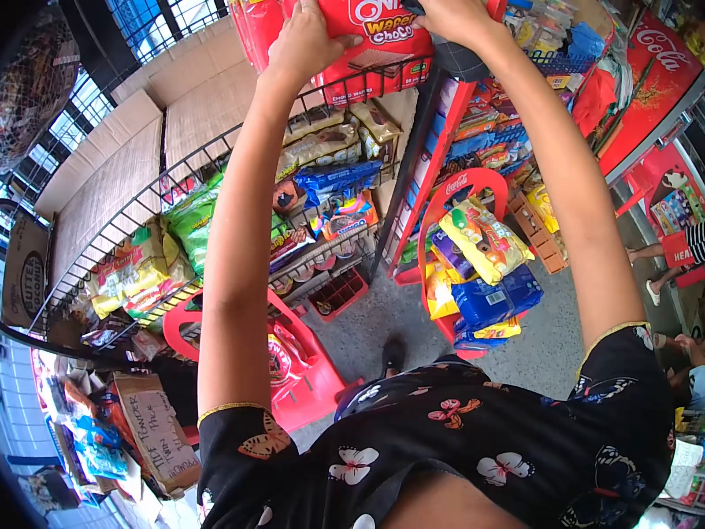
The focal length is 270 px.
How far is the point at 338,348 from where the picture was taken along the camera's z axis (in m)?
1.35

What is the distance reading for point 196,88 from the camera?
0.41 meters

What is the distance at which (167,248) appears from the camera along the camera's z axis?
0.47 m

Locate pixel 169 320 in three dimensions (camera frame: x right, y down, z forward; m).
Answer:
(-0.519, 0.156, 0.626)

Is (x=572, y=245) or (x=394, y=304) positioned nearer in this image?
(x=572, y=245)

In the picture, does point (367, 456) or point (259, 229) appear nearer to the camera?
point (367, 456)

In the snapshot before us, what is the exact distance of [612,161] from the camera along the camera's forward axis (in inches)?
33.67

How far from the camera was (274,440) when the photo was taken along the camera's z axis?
6.78 inches

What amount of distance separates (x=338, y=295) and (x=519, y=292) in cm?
88.5

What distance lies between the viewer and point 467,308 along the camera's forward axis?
632mm

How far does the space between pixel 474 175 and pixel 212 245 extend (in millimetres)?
705

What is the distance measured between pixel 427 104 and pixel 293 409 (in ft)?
3.24

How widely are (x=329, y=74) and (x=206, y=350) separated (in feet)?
1.14

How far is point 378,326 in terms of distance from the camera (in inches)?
53.39

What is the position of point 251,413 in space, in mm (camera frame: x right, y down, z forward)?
(-79, 113, 175)

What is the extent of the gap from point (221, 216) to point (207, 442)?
0.18m

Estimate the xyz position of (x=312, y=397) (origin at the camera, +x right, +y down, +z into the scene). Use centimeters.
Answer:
(-15.0, 47.3, 87.6)

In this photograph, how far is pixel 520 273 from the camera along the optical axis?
2.131 ft

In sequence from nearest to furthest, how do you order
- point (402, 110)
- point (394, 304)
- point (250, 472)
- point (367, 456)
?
1. point (250, 472)
2. point (367, 456)
3. point (402, 110)
4. point (394, 304)

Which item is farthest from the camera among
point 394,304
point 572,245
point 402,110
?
point 394,304

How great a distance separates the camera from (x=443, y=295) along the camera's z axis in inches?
34.01

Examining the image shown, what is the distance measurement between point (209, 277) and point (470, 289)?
1.978 ft
